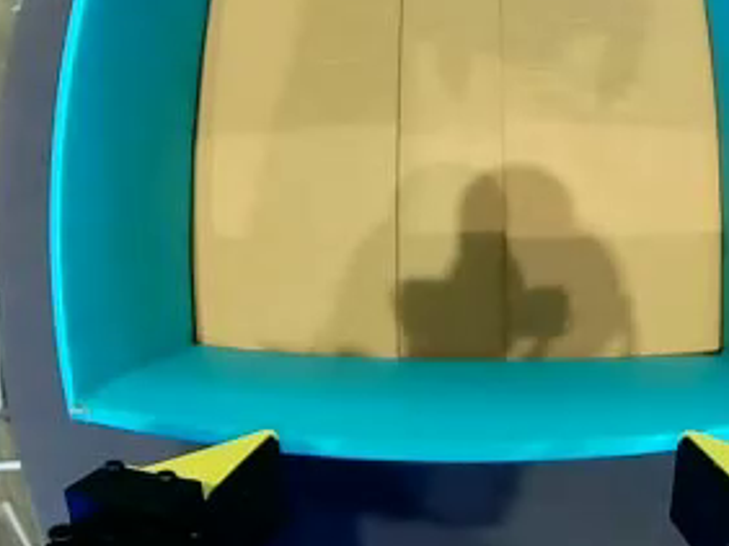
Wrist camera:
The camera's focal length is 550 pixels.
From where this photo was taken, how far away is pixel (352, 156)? 0.344 meters
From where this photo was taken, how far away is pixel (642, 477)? 0.323 meters
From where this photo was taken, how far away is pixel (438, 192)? 0.335 meters
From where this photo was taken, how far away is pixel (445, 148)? 0.332 meters
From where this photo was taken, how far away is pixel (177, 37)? 0.326 meters
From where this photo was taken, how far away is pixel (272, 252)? 0.359 meters
